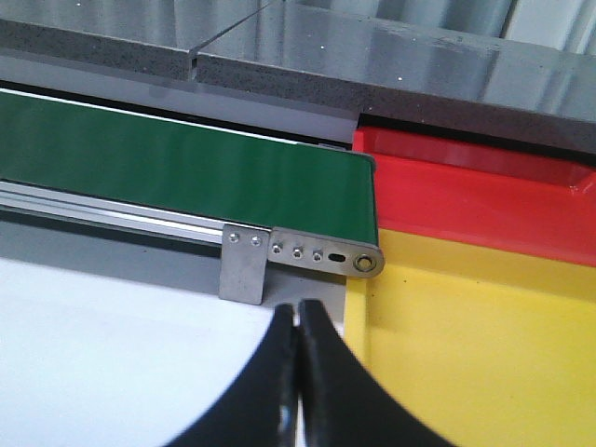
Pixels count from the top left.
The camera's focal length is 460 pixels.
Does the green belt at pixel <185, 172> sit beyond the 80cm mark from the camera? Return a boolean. False
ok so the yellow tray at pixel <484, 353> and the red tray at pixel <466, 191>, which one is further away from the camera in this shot The red tray.
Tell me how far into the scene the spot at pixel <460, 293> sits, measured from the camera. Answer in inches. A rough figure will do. 15in.
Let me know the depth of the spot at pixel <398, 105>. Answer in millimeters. 581mm.
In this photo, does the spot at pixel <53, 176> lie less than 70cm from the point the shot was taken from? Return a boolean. True
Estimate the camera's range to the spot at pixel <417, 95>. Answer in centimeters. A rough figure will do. 57cm.
